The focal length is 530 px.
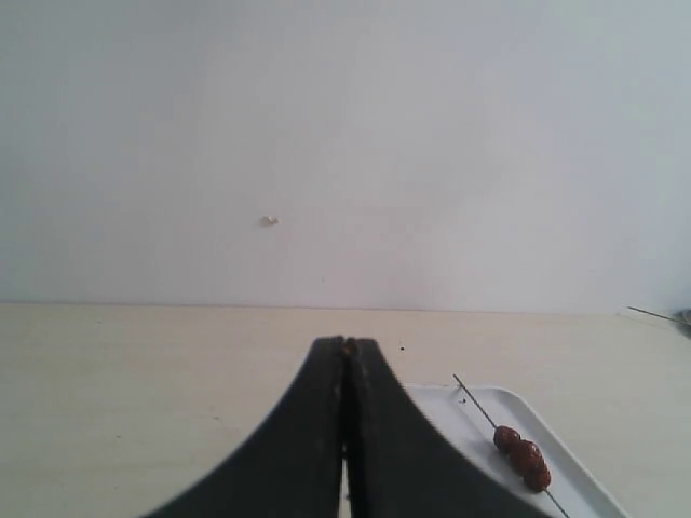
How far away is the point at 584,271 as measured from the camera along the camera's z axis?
87.7cm

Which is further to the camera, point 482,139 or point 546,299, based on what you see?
point 546,299

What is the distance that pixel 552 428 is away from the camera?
1.852 ft

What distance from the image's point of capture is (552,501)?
0.46 meters

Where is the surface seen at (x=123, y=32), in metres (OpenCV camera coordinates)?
(-0.232, -0.213, 0.567)

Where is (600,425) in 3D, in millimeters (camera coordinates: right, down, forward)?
(280, 208, 584)

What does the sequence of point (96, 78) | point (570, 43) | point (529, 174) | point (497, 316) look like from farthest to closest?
point (497, 316)
point (529, 174)
point (570, 43)
point (96, 78)

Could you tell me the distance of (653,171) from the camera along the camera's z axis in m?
0.83

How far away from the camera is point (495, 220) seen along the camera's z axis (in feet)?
2.60

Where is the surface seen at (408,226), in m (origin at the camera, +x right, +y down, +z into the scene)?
(0.092, -0.013, 0.752)

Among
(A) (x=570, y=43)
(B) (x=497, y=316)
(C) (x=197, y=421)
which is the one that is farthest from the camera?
(B) (x=497, y=316)

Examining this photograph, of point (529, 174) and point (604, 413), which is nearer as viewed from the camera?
point (604, 413)

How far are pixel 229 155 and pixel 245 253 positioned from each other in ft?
0.43

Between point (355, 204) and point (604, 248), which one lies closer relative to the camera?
point (355, 204)

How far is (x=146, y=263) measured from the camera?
669 mm

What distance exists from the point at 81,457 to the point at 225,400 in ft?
0.44

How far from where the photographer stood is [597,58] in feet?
2.39

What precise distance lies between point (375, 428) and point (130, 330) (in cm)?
60.9

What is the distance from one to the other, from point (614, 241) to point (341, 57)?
548 mm

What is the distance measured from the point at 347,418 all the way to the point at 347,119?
1.958 feet

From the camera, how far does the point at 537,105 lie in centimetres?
73.1

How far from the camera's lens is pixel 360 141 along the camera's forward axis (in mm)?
685

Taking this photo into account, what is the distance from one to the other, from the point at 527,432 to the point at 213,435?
315 millimetres
